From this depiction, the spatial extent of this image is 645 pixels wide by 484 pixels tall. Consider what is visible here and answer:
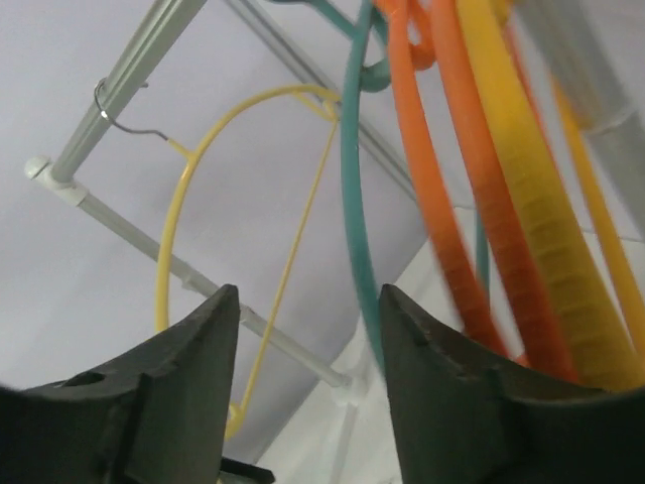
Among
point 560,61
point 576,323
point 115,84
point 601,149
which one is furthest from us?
point 115,84

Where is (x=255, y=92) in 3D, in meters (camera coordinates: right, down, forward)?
(-0.114, -0.254, 0.735)

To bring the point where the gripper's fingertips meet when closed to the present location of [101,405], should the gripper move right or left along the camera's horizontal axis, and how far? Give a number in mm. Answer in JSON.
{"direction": "left", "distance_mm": 22}

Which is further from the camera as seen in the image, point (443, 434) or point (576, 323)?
point (576, 323)

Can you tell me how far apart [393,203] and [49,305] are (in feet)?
2.095

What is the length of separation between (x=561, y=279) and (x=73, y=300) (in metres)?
0.750

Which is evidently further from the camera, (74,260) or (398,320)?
(74,260)

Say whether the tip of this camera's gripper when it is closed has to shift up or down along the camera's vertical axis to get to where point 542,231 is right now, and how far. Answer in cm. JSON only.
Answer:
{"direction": "up", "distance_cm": 2.0}

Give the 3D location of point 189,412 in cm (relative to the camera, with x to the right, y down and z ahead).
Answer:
(-2.7, 3.5, 8.7)

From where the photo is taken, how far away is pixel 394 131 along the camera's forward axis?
0.762 metres

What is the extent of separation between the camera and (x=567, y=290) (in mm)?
108

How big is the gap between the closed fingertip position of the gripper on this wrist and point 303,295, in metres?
0.709

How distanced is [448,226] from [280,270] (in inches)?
27.84

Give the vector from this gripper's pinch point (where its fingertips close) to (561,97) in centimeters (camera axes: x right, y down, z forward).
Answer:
(10.9, -8.0, 4.2)

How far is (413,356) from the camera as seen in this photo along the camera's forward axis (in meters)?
0.102

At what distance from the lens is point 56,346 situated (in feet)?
2.282

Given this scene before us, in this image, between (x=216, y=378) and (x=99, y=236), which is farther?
(x=99, y=236)

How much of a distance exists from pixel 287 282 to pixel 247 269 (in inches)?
3.38

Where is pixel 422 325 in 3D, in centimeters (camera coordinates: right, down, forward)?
(2.4, 2.0, 10.5)

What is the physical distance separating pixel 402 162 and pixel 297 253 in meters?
0.267

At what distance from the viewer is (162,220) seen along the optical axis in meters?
0.719

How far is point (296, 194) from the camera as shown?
80.3 centimetres

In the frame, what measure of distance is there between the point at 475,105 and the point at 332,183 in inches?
27.72

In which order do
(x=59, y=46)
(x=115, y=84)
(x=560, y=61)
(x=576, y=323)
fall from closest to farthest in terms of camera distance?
(x=576, y=323) < (x=560, y=61) < (x=115, y=84) < (x=59, y=46)

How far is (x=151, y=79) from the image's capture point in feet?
2.196

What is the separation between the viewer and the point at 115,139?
2.186 feet

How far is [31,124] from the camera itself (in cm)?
62.2
